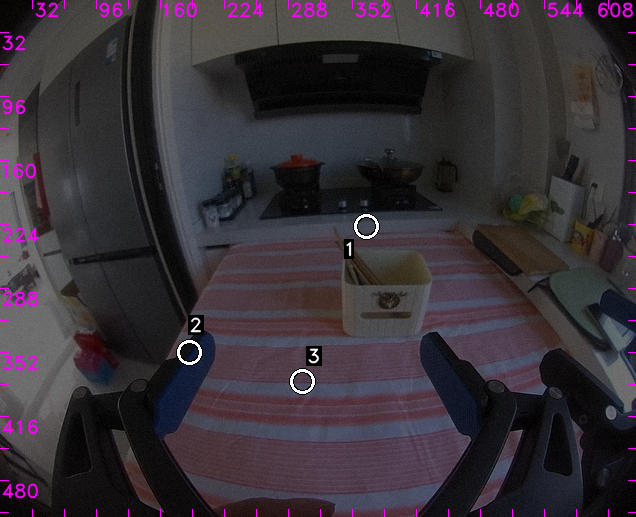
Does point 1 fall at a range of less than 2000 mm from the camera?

yes

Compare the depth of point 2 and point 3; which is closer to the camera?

point 2

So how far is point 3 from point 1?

609 mm

